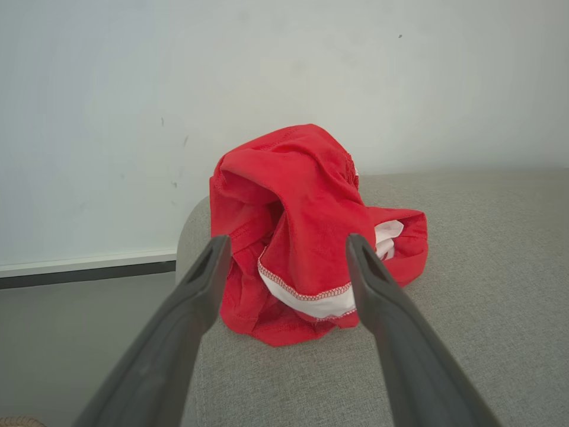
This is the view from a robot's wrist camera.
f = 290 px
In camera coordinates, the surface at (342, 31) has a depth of 45.1 cm.
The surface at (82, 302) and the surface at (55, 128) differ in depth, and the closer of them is the surface at (55, 128).
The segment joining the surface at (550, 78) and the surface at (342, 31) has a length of 44.0 cm.
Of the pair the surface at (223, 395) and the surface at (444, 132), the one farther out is the surface at (444, 132).
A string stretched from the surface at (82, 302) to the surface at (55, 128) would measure 35.6 cm.
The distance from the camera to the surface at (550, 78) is 53.3 cm.
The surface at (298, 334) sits 23.0 cm from the camera.
